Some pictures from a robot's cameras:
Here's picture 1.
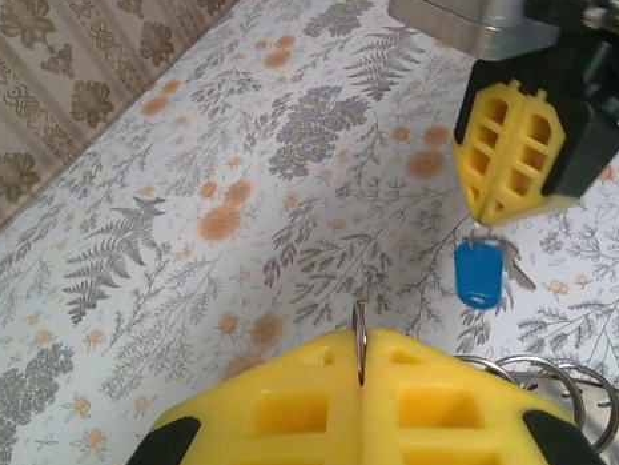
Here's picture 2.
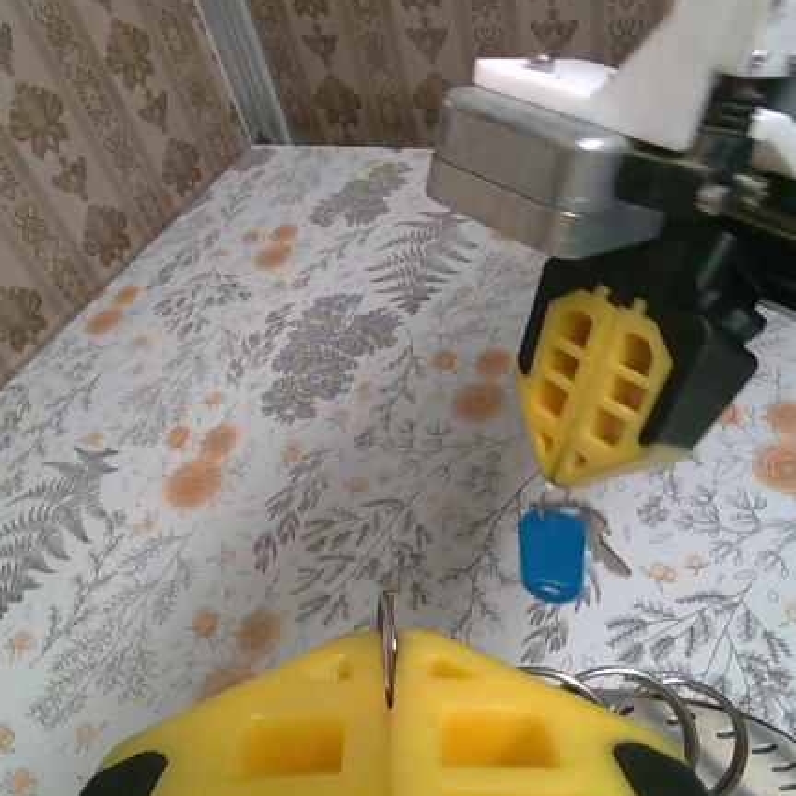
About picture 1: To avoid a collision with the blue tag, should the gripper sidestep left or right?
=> left
